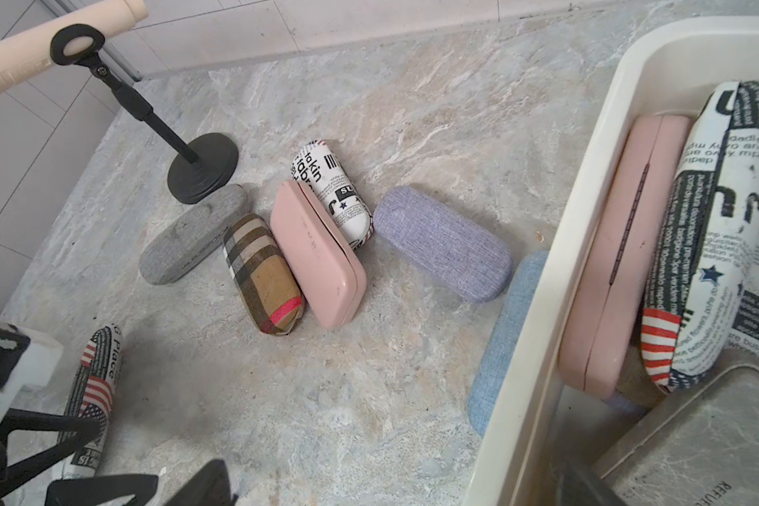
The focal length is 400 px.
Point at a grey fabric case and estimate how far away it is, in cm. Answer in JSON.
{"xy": [747, 458], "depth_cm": 19.0}
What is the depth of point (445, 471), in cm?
33.4
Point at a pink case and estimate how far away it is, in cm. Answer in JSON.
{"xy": [329, 271], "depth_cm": 38.8}
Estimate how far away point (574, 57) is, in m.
0.477
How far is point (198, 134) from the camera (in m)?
0.661
